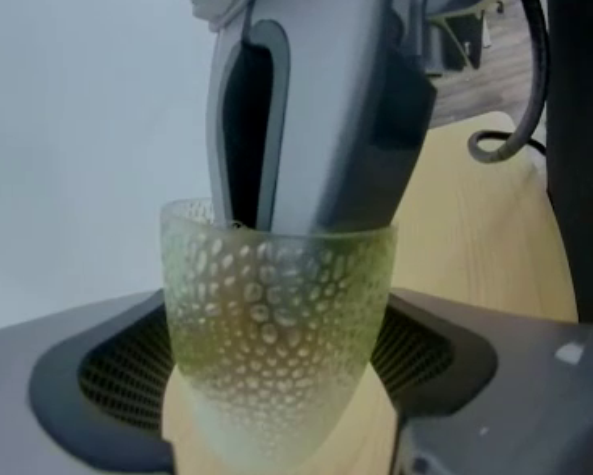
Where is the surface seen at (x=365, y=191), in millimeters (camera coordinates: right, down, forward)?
(20, -13, 69)

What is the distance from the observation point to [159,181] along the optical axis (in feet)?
1.497

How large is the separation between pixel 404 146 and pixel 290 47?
4.6 cm

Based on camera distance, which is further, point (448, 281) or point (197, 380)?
point (448, 281)

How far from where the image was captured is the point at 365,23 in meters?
0.041

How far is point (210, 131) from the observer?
0.333ft

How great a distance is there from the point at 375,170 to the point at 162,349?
9.4 cm

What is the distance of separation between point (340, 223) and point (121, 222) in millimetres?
475

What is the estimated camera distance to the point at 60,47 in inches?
9.41

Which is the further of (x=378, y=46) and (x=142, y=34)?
(x=142, y=34)

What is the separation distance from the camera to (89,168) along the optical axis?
1.111 feet

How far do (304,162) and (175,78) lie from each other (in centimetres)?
61.2

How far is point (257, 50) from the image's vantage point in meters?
0.078

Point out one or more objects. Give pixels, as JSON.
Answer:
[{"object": "dimpled green glass cup", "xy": [270, 315]}]

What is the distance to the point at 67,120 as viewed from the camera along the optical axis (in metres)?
0.288

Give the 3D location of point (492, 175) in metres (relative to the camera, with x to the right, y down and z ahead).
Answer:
(0.224, -0.057, 0.235)

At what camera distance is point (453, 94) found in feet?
4.028

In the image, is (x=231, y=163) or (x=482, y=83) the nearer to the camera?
(x=231, y=163)
